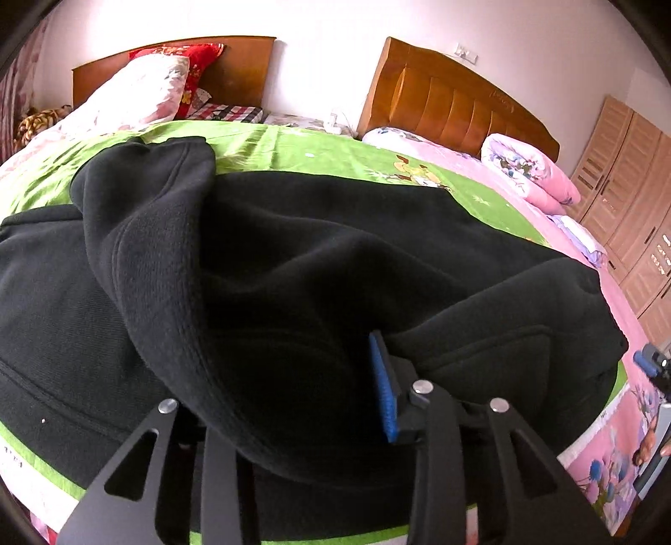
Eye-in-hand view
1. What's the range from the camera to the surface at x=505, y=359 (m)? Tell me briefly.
Somewhere near 0.115 metres.
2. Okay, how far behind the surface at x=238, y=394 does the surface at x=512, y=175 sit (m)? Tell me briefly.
1.064 metres.
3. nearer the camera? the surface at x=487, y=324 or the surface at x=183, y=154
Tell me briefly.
The surface at x=487, y=324 is closest.
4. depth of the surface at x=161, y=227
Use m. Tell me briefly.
It's 0.090 metres away.
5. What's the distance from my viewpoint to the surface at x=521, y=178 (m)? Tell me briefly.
Looks like 1.078 metres.
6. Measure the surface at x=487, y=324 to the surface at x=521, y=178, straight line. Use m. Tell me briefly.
My estimate is 1.449 metres.
